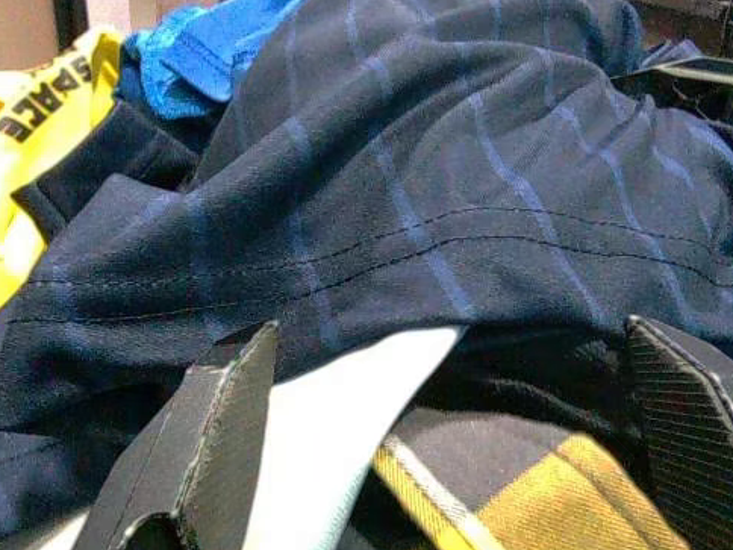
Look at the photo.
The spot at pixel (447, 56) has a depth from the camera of 13 cm.
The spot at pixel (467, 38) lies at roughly 14 cm from the camera.
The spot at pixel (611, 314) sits 11 cm from the camera.
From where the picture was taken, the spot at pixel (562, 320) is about 10 cm away.
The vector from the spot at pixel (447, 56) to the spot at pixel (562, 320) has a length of 7 cm.
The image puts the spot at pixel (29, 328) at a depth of 11 cm.
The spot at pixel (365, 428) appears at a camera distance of 10 cm.
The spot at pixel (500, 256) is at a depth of 11 cm.
